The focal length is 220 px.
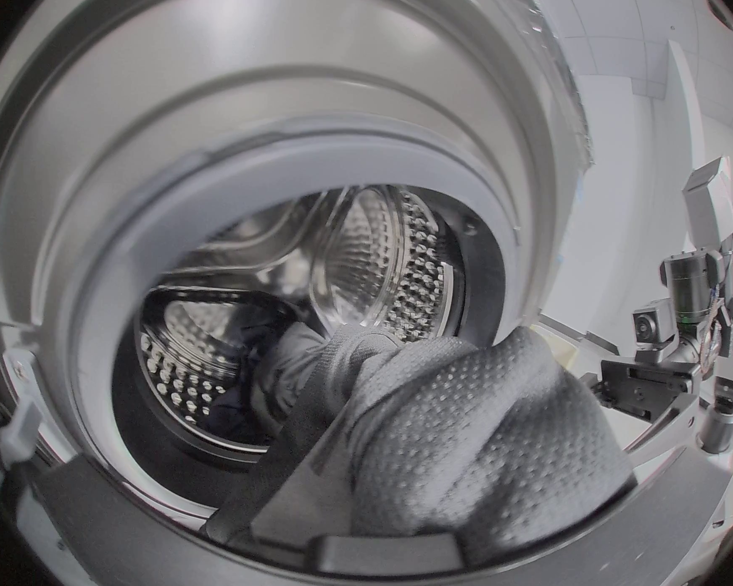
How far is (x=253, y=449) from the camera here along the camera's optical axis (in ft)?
0.63

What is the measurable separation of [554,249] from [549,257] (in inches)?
0.47

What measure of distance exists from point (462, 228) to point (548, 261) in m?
0.14

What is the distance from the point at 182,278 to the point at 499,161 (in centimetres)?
40.0

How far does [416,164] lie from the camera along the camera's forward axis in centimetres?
6.7

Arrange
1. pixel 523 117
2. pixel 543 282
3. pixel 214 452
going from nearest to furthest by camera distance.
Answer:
1. pixel 523 117
2. pixel 214 452
3. pixel 543 282

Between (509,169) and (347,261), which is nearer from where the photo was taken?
(509,169)

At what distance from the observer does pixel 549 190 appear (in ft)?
0.44

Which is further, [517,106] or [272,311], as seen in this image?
[272,311]

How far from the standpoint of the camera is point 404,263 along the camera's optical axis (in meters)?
0.48

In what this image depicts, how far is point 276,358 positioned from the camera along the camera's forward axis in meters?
0.32

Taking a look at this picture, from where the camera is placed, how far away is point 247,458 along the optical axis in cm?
17.6

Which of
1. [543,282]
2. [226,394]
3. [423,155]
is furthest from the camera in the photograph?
[226,394]

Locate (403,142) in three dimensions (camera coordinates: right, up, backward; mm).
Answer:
(12, 49, -61)

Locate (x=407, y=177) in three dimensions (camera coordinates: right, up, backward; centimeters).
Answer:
(1.4, 4.0, -6.8)

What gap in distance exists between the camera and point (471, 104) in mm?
72

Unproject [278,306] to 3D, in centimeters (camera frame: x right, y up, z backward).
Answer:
(-15.2, -2.3, -36.5)

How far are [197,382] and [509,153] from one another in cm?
50.1

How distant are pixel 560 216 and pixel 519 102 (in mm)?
143

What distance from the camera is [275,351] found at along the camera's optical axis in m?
0.33

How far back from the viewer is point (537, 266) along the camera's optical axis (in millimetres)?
185

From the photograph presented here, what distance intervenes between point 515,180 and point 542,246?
0.10 metres

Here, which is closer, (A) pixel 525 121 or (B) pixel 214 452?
(A) pixel 525 121
